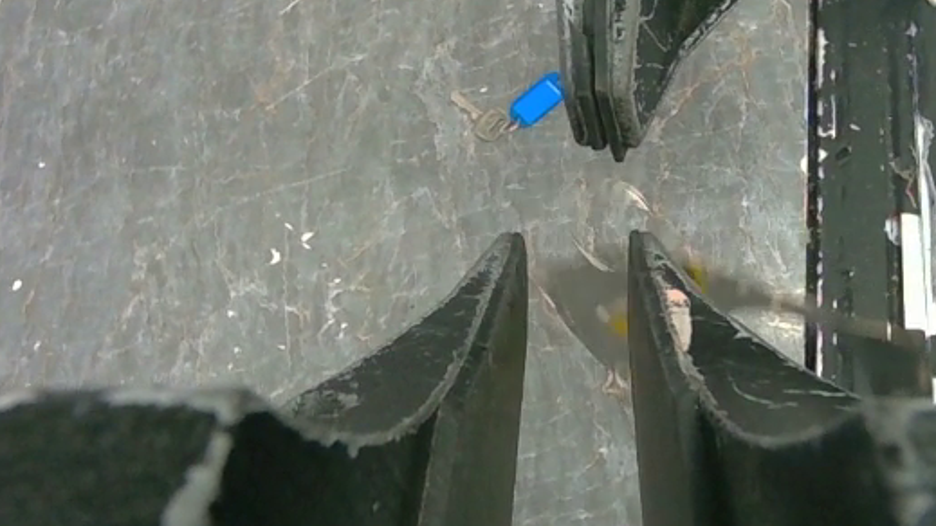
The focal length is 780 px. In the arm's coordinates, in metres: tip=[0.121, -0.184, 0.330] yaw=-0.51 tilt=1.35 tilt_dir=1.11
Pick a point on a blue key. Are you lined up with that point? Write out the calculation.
Blue key: at (536, 99)
Where the gripper would land if it went straight down: (695, 438)
Error right in the picture ≈ -0.094 m
Error up in the picture ≈ 0.225 m
Picture right, in the arm's axes = (cos(yaw), sin(yaw)) = (cos(-0.51), sin(-0.51)) = (0.873, -0.488)
Picture up, in the arm's axes = (-sin(yaw), cos(yaw)) = (0.488, 0.873)
Move = error right × picture right + error up × picture up = -0.094 × (0.873, -0.488) + 0.225 × (0.488, 0.873) = (0.028, 0.242) m
Goal = tip + move = (0.121, -0.184) + (0.028, 0.242) = (0.149, 0.058) m
Distance to move = √(0.028² + 0.242²) = 0.244 m
Lined up (within 0.02 m)? 0.244 ≥ 0.02, so no
